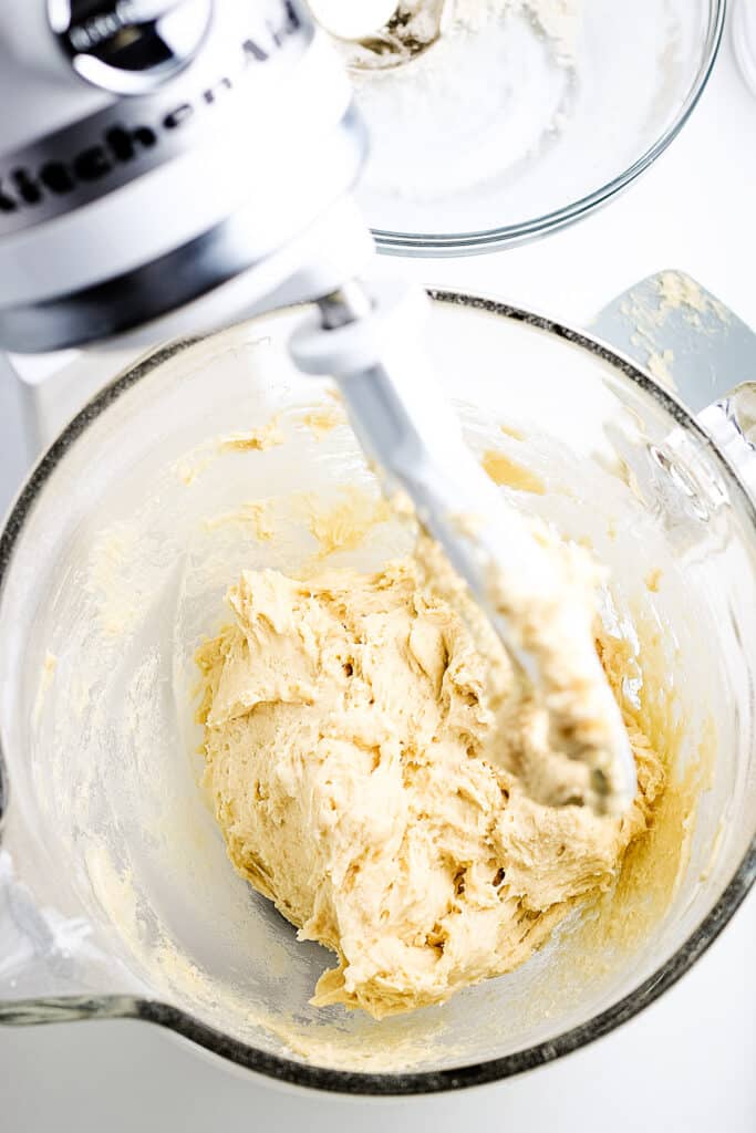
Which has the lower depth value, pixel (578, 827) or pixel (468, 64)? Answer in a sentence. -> The nearer to the camera, of pixel (578, 827) and pixel (468, 64), is pixel (578, 827).
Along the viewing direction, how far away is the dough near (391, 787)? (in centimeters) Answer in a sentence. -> Measured from the camera, the dough near (391, 787) is 50.4cm away.
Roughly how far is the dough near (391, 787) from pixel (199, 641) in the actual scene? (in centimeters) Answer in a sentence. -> The 3D distance between the dough near (391, 787) and pixel (199, 641) comes to 10.0cm.
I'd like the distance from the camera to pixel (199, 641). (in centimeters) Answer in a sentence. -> From the look of it, pixel (199, 641) is 56.5cm from the camera.
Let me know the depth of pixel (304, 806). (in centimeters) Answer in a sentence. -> Measured from the camera, pixel (304, 806) is 50.1cm away.
